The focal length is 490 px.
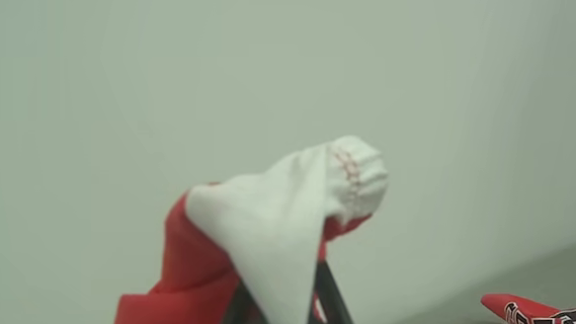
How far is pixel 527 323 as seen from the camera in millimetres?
527

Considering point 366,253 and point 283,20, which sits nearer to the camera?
point 283,20

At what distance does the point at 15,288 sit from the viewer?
40.8 cm

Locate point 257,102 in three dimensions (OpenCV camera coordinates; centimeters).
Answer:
(-3.4, -6.5, 54.5)

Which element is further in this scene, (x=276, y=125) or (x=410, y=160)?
(x=410, y=160)

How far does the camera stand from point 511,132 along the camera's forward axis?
90.1 cm

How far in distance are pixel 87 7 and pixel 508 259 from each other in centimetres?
89.4

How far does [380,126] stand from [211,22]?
11.38 inches

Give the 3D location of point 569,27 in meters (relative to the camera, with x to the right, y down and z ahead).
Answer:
(0.554, -0.265, 0.974)

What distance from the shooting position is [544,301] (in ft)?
2.51

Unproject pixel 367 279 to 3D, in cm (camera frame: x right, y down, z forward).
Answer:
(11.9, 17.8, 71.5)

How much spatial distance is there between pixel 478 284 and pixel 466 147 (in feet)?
0.89

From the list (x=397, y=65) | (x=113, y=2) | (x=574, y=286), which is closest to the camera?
(x=113, y=2)

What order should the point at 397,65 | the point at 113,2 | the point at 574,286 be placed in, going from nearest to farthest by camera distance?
the point at 113,2, the point at 397,65, the point at 574,286

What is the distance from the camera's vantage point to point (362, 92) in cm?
64.3

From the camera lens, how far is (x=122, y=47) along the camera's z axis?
1.448ft

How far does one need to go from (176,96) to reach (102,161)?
0.10 m

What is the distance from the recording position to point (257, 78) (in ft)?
1.77

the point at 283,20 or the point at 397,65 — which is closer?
the point at 283,20

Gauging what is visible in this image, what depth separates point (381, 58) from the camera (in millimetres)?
653

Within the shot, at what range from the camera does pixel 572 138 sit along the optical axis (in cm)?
108.0

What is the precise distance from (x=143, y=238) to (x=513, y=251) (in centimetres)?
79.9

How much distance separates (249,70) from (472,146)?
0.47m
